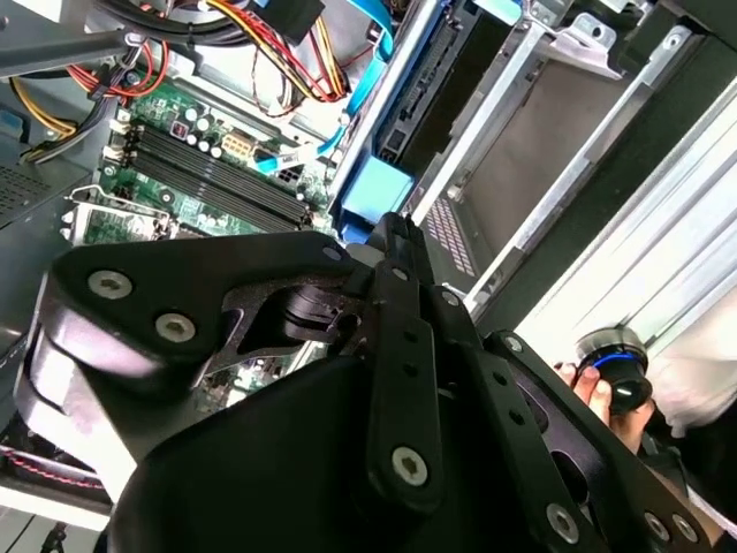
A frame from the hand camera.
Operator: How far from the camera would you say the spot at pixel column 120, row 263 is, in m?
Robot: 0.078 m.
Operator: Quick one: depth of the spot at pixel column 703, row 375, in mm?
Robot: 463 mm.
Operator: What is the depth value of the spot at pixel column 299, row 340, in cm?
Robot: 11.1 cm.
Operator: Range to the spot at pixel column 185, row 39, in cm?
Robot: 25.8 cm.
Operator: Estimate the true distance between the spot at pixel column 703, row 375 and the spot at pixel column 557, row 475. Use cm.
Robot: 50.2 cm.
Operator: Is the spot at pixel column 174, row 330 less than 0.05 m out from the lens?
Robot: No.
